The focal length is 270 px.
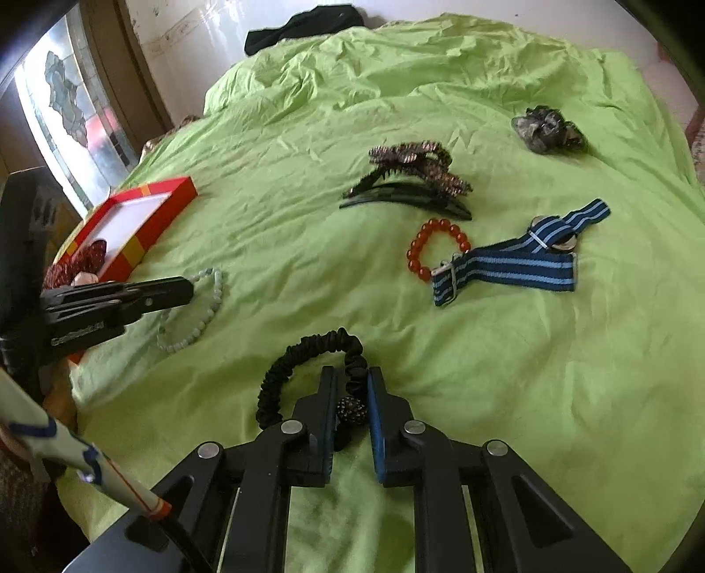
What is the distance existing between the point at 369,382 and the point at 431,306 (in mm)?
59

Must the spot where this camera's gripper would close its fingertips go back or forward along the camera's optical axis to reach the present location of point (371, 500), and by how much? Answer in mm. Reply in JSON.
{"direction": "back", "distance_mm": 45}

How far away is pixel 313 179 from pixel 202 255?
0.13 m

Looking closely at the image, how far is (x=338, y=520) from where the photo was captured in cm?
8.0

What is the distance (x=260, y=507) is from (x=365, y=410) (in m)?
0.07

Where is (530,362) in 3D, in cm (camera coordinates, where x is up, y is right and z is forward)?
(-2.8, 8.8, 10.7)

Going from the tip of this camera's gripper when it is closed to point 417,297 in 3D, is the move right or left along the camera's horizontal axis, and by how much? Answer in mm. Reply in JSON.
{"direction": "right", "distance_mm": 37}

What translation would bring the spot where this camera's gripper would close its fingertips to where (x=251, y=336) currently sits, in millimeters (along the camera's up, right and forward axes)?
(19, -56, 17)

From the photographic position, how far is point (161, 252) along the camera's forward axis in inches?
9.00

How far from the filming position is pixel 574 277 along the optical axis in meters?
0.11

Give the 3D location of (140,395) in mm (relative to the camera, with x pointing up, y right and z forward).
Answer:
(-57, -132, 127)

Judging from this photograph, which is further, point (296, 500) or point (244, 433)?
point (244, 433)

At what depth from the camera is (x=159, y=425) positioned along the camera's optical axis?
11.6 cm

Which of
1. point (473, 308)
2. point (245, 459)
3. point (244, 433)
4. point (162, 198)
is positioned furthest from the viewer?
point (162, 198)

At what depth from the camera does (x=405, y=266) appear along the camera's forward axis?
162 millimetres

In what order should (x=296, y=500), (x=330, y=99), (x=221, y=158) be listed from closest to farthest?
(x=296, y=500) → (x=221, y=158) → (x=330, y=99)

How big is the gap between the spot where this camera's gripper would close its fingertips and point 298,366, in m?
0.03

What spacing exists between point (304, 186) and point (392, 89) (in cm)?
29.9

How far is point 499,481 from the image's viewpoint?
0.162ft

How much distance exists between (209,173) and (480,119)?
40.5 centimetres

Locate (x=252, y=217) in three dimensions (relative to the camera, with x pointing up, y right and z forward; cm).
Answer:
(7.8, -8.6, 22.3)

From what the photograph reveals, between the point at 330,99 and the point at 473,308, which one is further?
the point at 330,99

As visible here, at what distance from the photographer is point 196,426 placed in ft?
0.38

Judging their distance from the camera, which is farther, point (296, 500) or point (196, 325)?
point (196, 325)

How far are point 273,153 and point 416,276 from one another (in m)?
0.28

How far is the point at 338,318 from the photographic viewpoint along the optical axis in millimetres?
147

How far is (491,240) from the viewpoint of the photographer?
0.528 feet
